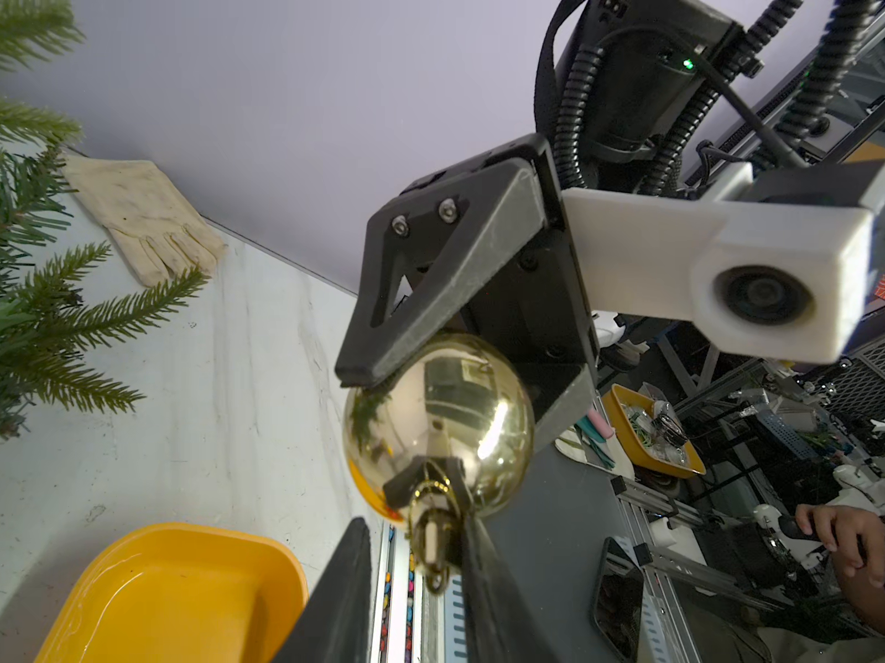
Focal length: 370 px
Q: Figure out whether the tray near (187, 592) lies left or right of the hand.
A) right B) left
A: B
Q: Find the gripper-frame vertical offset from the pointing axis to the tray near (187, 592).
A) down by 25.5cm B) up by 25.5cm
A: A
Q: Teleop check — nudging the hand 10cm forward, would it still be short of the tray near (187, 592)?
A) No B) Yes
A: B
